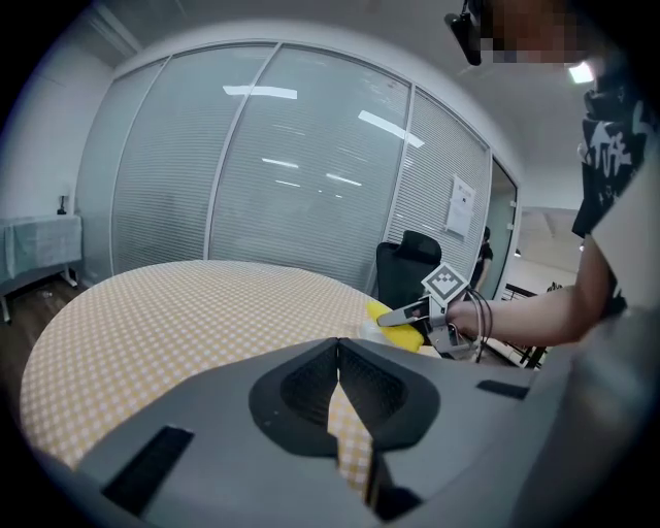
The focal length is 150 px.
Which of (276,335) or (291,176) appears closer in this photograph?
(276,335)

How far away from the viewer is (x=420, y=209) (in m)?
1.014

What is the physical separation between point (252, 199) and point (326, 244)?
51.3 cm

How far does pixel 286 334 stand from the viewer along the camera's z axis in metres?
0.323

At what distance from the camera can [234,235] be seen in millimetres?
823

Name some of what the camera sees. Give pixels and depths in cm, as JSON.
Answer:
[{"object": "cob", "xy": [405, 336], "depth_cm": 28.1}]

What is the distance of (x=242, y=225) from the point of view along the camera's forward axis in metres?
0.820

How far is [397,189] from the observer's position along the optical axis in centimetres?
94.0

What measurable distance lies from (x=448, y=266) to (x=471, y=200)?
1.458 m

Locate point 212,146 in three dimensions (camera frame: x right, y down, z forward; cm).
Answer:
(-71.4, -69.8, 66.3)

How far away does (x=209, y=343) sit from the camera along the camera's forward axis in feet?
0.751

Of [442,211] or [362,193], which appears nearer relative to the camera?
[362,193]

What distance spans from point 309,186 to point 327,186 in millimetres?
103

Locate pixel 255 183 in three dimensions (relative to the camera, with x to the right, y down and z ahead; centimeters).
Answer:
(-44.1, -46.0, 78.0)

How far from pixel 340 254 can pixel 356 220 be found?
0.768ft

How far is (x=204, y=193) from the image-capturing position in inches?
28.43

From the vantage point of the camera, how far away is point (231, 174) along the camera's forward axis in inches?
29.05

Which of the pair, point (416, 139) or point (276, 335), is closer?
point (276, 335)
